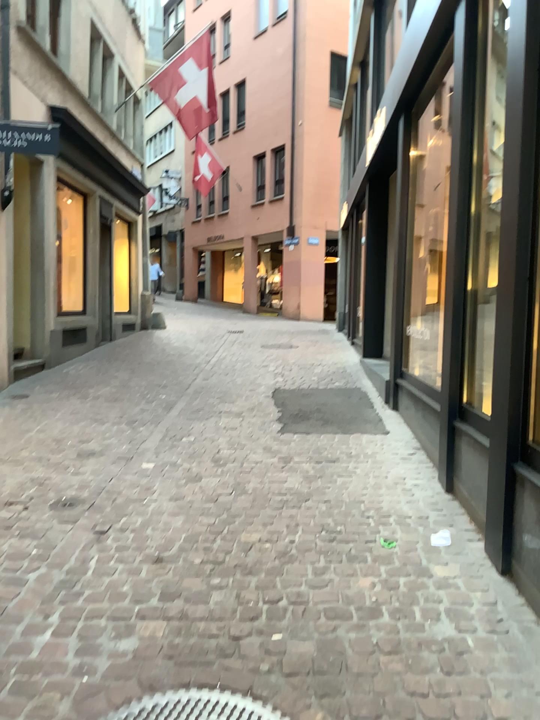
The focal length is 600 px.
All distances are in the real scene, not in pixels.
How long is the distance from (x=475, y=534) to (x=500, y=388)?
96cm

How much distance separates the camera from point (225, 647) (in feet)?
7.07

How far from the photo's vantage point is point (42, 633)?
2.25 meters

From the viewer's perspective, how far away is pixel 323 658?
2078mm

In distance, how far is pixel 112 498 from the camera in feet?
11.8

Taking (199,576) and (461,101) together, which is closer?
(199,576)

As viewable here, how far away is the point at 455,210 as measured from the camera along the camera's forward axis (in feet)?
11.2

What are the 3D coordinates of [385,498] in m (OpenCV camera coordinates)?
(0.70, 0.87, 3.58)

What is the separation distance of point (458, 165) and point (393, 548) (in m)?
2.15

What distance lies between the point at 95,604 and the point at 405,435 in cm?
311

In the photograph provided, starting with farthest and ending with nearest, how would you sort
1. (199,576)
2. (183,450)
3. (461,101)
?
(183,450) → (461,101) → (199,576)

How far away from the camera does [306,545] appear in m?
2.96

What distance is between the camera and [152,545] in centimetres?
297

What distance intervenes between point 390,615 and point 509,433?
88 centimetres

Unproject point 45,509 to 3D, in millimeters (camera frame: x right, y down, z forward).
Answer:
(-1282, 899, 3424)

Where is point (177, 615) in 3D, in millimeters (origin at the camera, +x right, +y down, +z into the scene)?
(-361, 1040, 2357)

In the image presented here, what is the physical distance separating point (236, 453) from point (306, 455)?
1.76ft

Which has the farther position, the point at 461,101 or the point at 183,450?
the point at 183,450

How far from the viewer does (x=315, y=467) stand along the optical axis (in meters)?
4.18

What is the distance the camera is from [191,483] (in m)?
3.86

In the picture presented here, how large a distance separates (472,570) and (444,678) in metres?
0.81

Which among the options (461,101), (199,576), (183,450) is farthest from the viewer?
(183,450)
